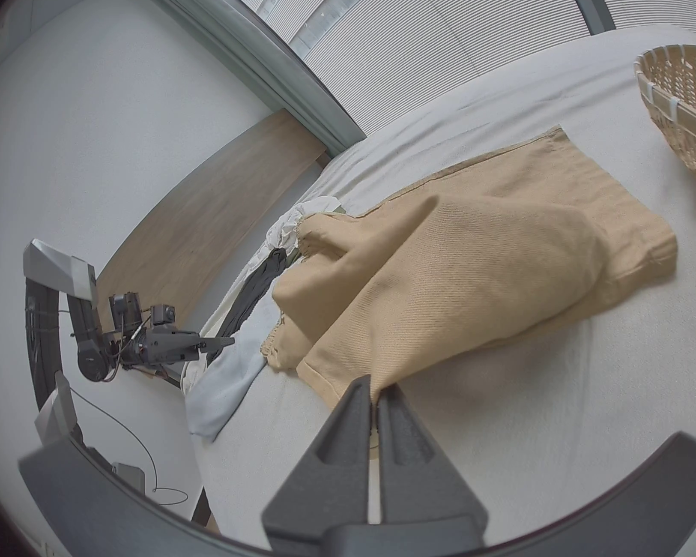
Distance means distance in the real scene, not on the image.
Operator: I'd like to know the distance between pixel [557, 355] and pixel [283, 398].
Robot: approx. 28.7 centimeters
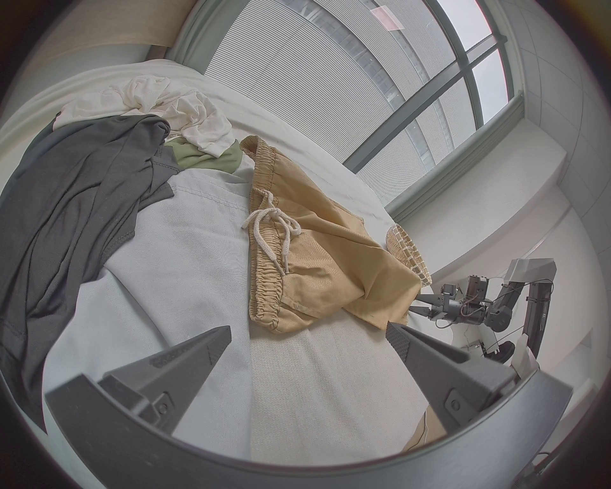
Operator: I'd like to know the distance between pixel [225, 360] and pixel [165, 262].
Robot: approx. 9.1 centimeters
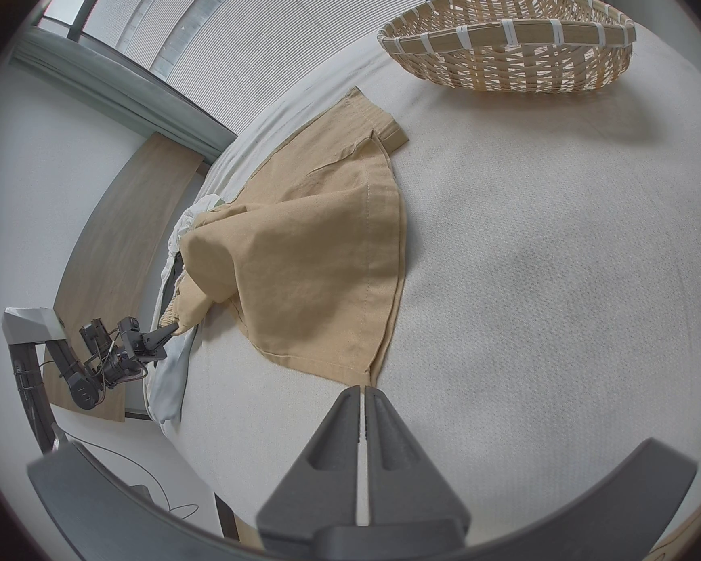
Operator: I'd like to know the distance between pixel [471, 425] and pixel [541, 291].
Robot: approx. 7.7 centimeters
